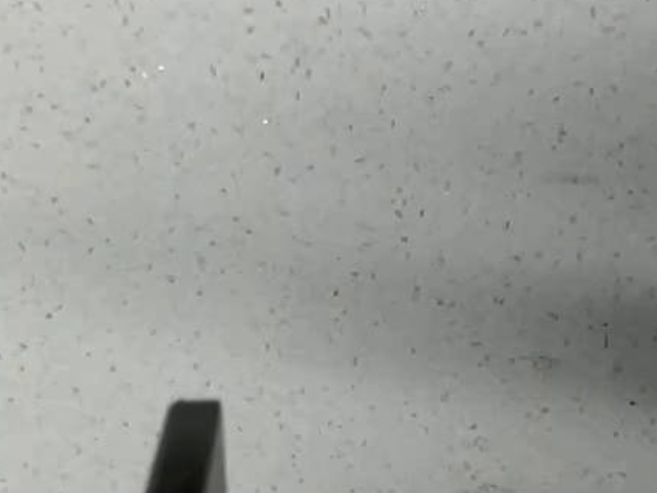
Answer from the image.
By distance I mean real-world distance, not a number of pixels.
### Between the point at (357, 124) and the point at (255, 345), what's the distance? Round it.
4 inches

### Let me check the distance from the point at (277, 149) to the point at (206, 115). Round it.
1 inch

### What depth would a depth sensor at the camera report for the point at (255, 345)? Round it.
17 inches

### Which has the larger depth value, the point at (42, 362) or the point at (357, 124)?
the point at (42, 362)

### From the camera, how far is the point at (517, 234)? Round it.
16 inches

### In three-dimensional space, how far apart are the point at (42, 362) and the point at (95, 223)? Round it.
3 inches

